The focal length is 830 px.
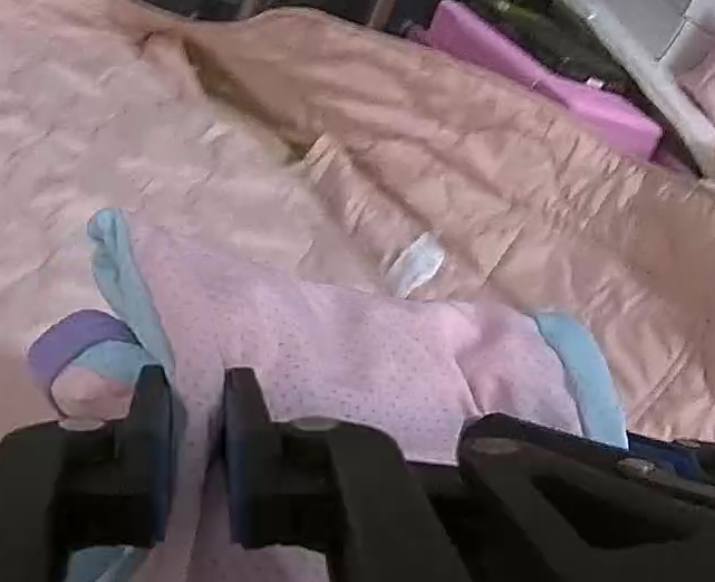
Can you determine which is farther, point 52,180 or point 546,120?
point 546,120

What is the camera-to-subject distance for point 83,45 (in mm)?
648

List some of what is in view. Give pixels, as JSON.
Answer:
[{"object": "small pink garment", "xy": [313, 350]}]

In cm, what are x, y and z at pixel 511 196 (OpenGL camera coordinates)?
(11.9, 7.0, -63.5)

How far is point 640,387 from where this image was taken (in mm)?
515

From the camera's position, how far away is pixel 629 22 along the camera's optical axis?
0.79 metres

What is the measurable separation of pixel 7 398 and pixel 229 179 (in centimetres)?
27.8

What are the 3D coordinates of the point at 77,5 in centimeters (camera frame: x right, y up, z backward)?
(-23.7, 24.5, -65.9)

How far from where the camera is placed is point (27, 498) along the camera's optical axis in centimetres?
8.0

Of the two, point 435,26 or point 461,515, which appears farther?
point 435,26

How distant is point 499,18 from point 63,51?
40.6 cm

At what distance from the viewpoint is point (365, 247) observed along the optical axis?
556 mm

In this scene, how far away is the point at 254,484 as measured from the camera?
103 mm

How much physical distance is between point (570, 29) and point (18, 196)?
0.59 meters

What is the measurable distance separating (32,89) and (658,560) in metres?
0.57

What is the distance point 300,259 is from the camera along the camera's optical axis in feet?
1.70

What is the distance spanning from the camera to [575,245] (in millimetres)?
599

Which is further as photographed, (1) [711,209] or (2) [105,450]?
(1) [711,209]
